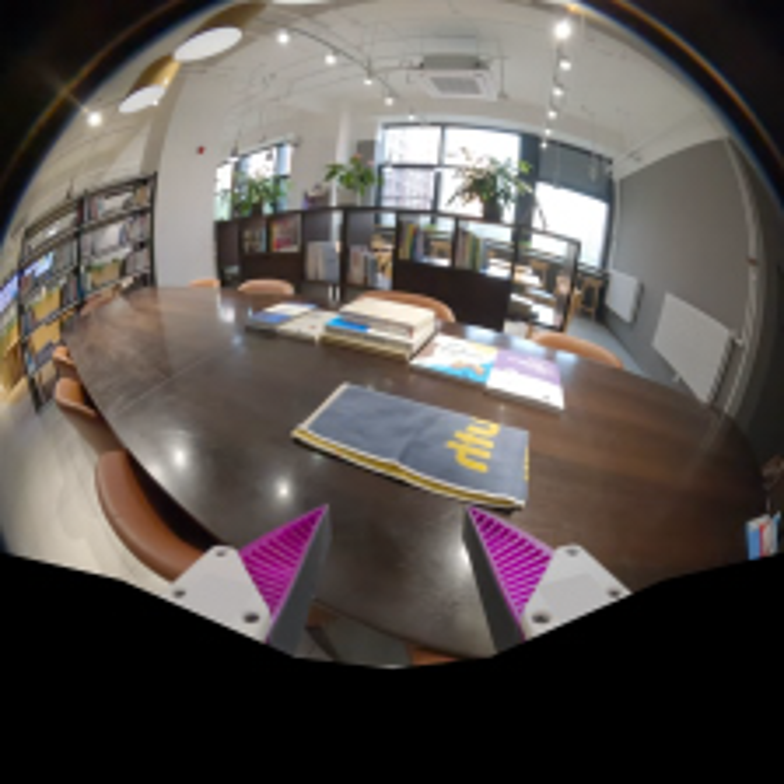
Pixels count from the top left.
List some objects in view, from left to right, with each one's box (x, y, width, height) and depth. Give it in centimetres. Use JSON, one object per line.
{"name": "green potted plant", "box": [231, 172, 56, 45], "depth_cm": 199.5}
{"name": "thick book", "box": [245, 304, 70, 28], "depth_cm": 91.8}
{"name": "thick book", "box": [276, 312, 60, 31], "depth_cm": 86.6}
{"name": "thick book", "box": [294, 385, 234, 123], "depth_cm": 44.7}
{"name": "green potted plant", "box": [326, 154, 52, 49], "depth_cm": 182.1}
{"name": "thick book", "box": [340, 298, 94, 38], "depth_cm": 78.4}
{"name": "brown leather chair", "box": [360, 290, 95, 32], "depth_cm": 114.5}
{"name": "thick book", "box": [410, 332, 87, 53], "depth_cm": 74.3}
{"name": "green potted plant", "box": [448, 147, 84, 73], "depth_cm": 143.3}
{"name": "thick book", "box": [486, 350, 78, 60], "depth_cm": 69.8}
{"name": "brown leather chair", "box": [532, 332, 91, 36], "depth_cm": 98.7}

